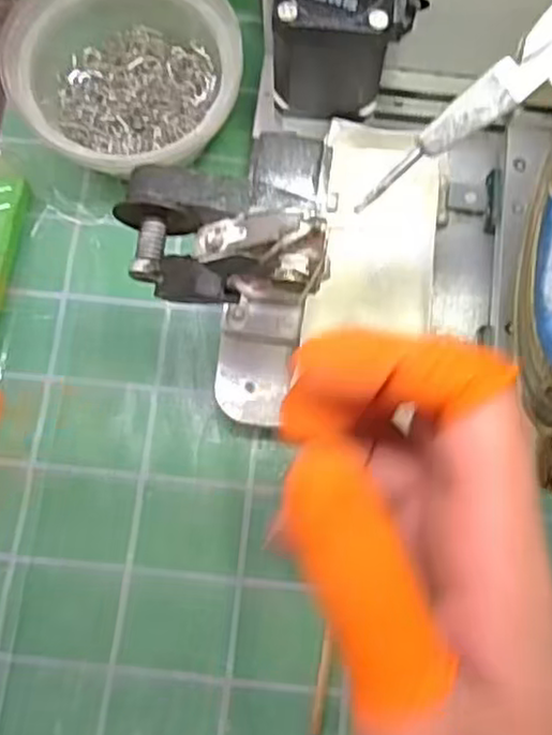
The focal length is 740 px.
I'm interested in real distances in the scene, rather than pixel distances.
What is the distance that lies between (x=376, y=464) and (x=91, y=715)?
0.170 m

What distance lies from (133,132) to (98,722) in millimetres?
245

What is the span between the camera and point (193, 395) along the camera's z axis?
1.065 feet

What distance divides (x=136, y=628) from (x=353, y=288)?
16.5 centimetres

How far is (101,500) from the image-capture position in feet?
1.033

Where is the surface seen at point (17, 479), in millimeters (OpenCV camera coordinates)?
(-108, 46, 314)

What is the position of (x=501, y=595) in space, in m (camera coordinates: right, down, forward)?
(0.049, 0.050, 0.162)

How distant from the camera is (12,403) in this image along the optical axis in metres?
0.320

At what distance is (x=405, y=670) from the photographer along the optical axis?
15.4 cm

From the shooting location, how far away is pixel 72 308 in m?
0.333

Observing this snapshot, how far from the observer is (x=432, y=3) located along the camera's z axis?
0.293 m

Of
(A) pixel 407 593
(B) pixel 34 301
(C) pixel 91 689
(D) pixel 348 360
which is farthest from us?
(B) pixel 34 301

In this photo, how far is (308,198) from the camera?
212 millimetres

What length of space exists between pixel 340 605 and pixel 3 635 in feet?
0.667

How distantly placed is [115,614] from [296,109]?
217 millimetres

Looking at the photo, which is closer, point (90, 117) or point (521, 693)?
point (521, 693)

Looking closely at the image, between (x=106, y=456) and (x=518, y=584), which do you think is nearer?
(x=518, y=584)

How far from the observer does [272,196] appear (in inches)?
8.14

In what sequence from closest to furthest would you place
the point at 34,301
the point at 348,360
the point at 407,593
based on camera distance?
1. the point at 407,593
2. the point at 348,360
3. the point at 34,301

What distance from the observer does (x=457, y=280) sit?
31.6 cm

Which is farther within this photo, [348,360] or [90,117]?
[90,117]

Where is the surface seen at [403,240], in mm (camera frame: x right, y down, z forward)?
(54, -54, 310)
